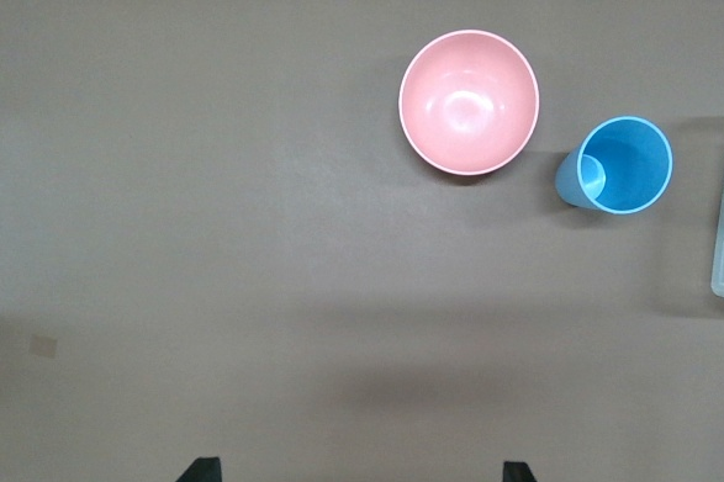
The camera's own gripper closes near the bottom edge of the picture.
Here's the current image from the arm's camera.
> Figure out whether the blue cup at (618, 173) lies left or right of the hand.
Right
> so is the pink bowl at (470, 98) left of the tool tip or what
Nope
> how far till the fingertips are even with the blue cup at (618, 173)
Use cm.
34.6 cm
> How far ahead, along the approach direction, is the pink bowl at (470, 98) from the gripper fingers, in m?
0.361 m
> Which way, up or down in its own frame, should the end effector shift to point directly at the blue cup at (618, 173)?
Up
